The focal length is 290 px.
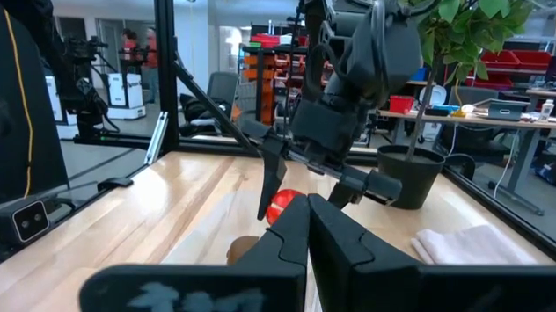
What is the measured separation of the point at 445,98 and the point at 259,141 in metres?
2.975

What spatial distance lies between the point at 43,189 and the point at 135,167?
2005 millimetres

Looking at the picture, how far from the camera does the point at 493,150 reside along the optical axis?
2611 millimetres

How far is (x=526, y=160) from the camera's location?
2.549 meters

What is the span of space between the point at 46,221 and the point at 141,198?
142 mm

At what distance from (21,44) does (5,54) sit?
0.143m

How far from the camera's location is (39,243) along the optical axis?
14.70 inches

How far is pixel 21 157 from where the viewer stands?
6.334ft

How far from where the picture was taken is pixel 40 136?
2.063 m

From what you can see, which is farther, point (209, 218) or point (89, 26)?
point (89, 26)

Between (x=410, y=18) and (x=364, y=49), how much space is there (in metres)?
0.063

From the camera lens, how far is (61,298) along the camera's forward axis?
292mm

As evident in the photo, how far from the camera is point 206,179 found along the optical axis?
23.76 inches

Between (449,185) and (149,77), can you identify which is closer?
(449,185)

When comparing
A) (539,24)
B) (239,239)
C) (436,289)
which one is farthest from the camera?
(539,24)

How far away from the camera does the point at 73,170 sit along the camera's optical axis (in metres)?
2.591

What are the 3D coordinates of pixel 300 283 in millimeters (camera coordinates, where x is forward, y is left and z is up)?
(35, -3, -16)

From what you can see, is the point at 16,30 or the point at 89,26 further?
the point at 89,26

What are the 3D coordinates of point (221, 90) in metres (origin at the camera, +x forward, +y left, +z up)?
(2.356, 0.470, 0.547)

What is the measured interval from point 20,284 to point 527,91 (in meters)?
4.280

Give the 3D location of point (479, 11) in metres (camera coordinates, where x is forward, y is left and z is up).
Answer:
(0.353, -0.253, 0.181)

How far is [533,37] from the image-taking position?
4.103m

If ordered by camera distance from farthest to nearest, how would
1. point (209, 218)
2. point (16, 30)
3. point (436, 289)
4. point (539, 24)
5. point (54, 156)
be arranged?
point (539, 24) → point (54, 156) → point (16, 30) → point (209, 218) → point (436, 289)
